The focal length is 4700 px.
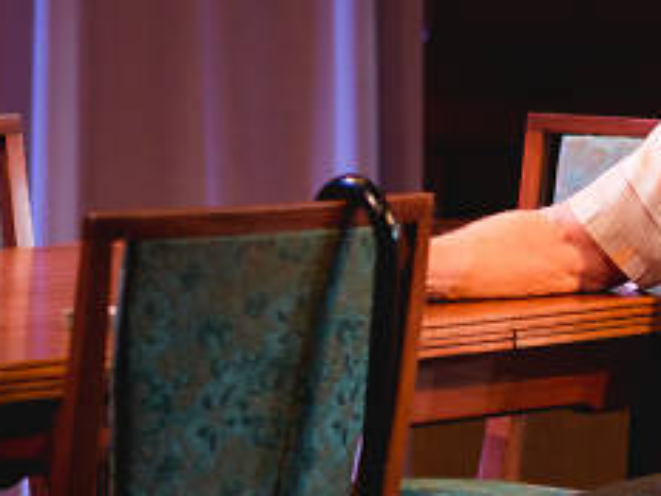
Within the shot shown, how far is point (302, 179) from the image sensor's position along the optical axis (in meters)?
10.1

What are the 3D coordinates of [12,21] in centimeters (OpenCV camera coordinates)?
(-69, -49, 1018)

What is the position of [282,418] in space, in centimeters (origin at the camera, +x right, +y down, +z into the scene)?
(-4, 16, 435)

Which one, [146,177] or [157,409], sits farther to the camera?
[146,177]

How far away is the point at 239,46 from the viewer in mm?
10117

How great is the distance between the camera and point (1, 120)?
292 inches

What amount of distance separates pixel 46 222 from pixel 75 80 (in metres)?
0.31

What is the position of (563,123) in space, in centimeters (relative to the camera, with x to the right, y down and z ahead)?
(37, -20, 746)

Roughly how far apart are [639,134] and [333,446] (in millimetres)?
2852

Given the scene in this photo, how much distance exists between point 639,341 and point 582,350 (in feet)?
0.55

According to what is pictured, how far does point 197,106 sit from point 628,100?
50.3 inches

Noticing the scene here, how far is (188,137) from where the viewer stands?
1014 cm

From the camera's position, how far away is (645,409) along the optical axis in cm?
574

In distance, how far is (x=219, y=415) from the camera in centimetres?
425

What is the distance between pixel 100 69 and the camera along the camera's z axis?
397 inches

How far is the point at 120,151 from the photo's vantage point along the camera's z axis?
10.1 m

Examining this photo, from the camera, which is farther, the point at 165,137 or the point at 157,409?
the point at 165,137

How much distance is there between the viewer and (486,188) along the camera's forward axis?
9238 millimetres

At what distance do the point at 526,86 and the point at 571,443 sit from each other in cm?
74

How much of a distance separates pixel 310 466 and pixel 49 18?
18.4 feet
